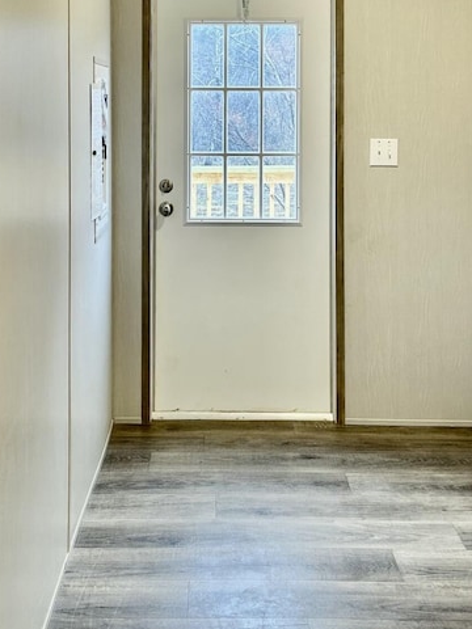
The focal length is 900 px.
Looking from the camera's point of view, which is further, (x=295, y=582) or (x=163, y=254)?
(x=163, y=254)

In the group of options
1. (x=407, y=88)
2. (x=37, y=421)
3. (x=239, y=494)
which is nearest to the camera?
(x=37, y=421)

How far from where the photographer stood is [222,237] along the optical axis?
402 cm

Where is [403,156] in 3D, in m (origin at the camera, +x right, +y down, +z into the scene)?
(0.73, -0.69, 3.91)

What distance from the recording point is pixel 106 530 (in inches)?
117

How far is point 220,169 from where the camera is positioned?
157 inches

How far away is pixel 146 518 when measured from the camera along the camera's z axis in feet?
10.1

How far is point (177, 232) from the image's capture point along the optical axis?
401cm

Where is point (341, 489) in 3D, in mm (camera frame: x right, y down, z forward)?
(384, 635, 3351)

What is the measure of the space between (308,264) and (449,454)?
1.01m

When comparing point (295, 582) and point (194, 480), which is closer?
point (295, 582)

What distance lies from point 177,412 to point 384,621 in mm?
1853

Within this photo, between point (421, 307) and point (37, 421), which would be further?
point (421, 307)

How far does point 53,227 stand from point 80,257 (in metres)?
0.54

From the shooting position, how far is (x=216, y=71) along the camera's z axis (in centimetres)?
391

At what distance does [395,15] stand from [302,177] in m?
0.81

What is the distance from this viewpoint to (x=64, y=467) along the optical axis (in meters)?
2.65

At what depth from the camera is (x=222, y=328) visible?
407 cm

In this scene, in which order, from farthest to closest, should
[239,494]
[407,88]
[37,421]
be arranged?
[407,88] > [239,494] > [37,421]

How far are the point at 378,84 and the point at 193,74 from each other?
2.67 feet

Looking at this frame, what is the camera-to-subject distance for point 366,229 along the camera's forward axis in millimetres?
3950

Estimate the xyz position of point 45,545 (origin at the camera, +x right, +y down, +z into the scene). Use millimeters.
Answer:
(-494, 596, 2365)

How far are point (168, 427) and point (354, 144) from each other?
1493mm
